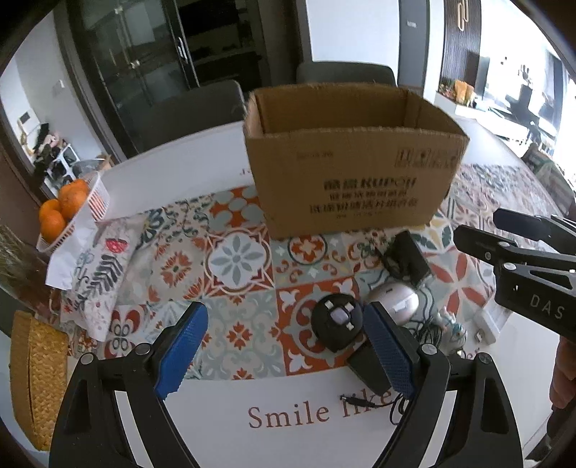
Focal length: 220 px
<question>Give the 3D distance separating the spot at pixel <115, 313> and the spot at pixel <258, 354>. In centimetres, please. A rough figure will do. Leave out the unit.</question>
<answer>23</answer>
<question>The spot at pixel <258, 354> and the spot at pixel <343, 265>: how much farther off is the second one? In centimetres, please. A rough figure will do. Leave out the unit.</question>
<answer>5</answer>
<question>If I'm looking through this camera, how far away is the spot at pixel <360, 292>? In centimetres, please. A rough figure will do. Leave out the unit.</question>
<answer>23</answer>
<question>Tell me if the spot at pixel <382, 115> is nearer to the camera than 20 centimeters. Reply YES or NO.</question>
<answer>NO</answer>
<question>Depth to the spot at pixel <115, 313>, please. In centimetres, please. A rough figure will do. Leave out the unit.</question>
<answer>25</answer>
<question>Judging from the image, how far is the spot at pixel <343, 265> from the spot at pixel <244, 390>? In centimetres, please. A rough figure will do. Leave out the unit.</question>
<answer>18</answer>
